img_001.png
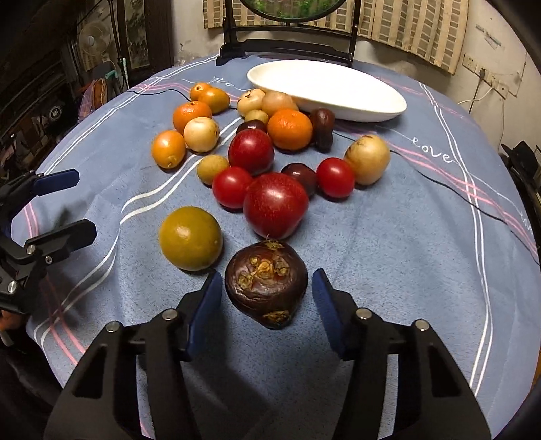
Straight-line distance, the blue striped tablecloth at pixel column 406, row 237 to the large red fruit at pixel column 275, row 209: 4.2 inches.
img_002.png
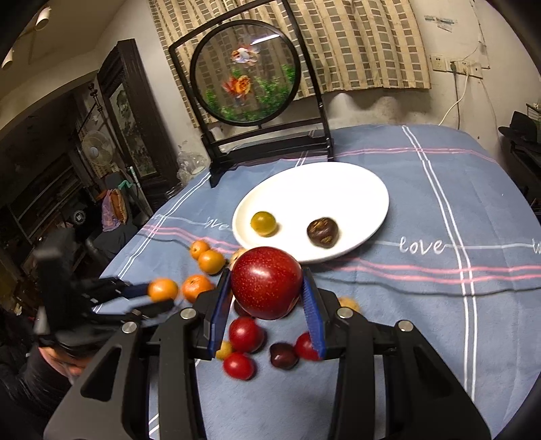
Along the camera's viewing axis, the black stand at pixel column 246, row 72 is 16.5 inches out.
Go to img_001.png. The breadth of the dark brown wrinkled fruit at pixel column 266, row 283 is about 1.7 inches.
